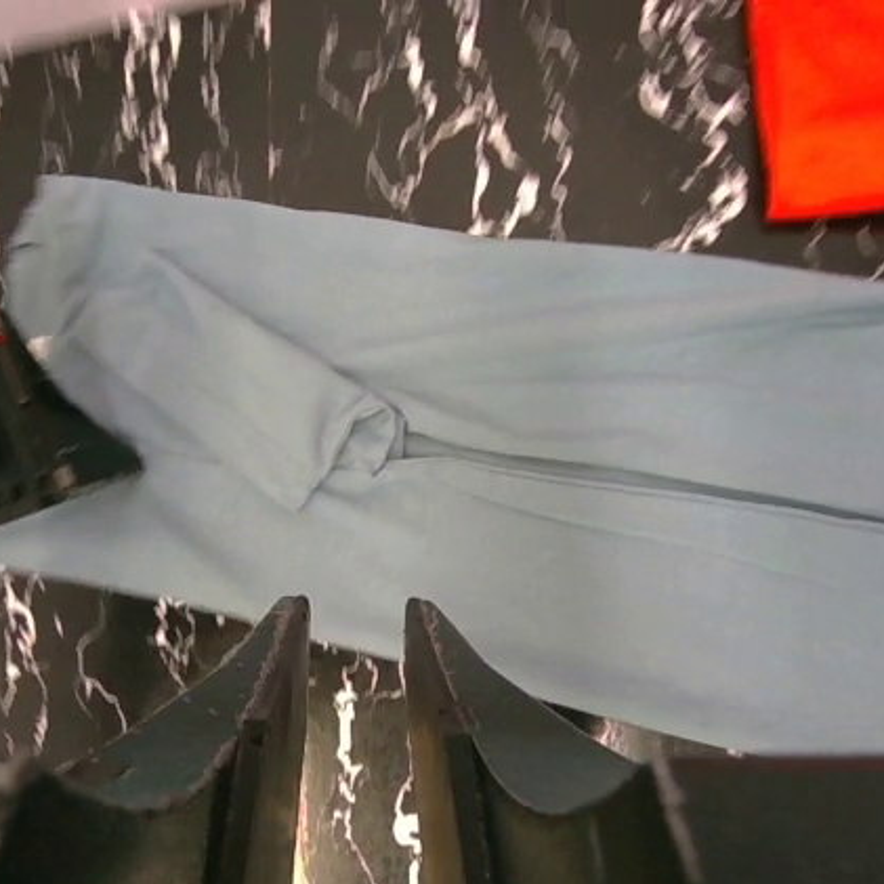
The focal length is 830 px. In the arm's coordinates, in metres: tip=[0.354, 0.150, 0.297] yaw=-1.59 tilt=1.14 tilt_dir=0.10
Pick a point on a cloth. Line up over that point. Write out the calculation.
Cloth: at (706, 494)
Going straight down, the gripper lands at: (508, 683)
Gap right in the image ≈ 0.102 m
Gap up in the image ≈ 0.090 m
Image right, in the arm's axes = (cos(yaw), sin(yaw)) = (cos(-1.59), sin(-1.59)) = (-0.019, -1.000)
Image up, in the arm's axes = (-sin(yaw), cos(yaw)) = (1.000, -0.019)
Move = gap right * image right + gap up * image up = 0.102 * (-0.019, -1.000) + 0.090 * (1.000, -0.019) = (0.088, -0.104) m
New position = tip + move = (0.354, 0.150) + (0.088, -0.104) = (0.442, 0.046) m
Distance to move = sqrt(0.088^2 + (-0.104)^2) = 0.136 m
Lined up before the move (within 0.02 m)? 0.136 >= 0.02, so no
